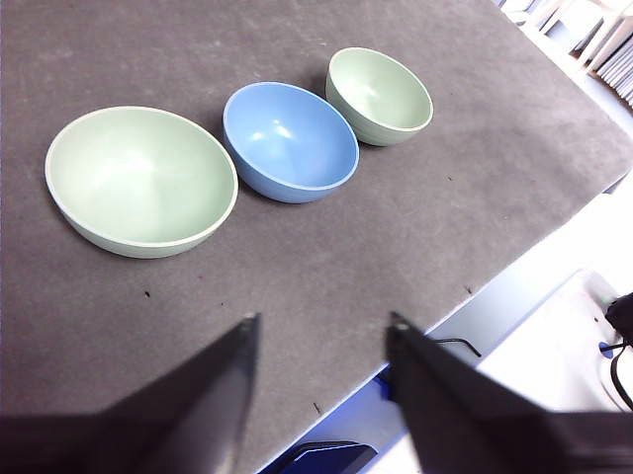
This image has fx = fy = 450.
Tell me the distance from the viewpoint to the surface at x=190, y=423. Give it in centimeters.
8.1
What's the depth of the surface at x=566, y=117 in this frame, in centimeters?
81.2
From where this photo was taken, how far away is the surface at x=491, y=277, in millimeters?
509
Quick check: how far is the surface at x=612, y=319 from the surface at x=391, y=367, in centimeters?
52.2
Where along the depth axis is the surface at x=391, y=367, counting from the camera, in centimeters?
12.3
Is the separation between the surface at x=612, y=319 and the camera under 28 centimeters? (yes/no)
No.
